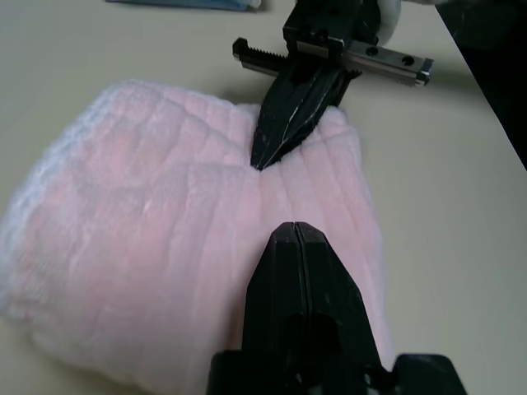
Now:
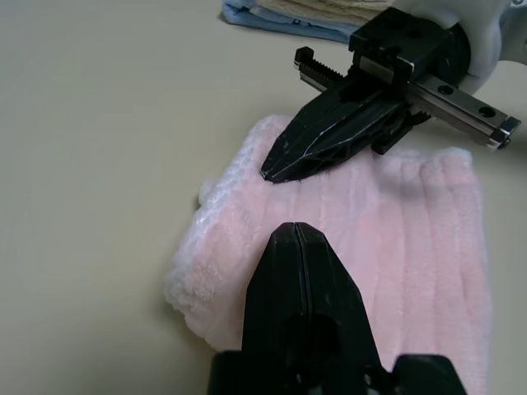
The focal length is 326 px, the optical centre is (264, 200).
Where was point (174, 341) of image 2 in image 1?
[41, 365]
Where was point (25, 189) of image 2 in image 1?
out of view
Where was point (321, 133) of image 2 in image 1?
moved
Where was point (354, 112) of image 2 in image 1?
moved
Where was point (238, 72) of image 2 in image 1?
[119, 53]
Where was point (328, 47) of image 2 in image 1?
[222, 15]
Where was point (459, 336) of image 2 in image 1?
hidden
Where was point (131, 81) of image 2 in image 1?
out of view
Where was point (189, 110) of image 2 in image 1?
[61, 100]
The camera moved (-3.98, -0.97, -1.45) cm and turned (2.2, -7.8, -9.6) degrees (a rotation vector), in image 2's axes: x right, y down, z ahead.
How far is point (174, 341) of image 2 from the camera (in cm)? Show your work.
Match in image 1: (41, 365)
Lens distortion: small
Without the rotation = (41, 365) rotated by (-2.2, 7.8, 9.6) degrees = (75, 333)
Shift in x = 75 − 174 = -99 px
Pixels from centre = 75 − 264 = -189 px
Depth = (focal length × move right − pixels from centre × move ahead) ÷ shift = (326 × (-3.98) − (-189) × (-1.45)) ÷ (-99) = (-1297.48 − 274.05) ÷ (-99) = -1571.53 ÷ (-99) = 15.9 cm
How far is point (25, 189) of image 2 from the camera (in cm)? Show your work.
Match in image 1: out of view, so can't triangulate
Depth ≈ 20.2 cm
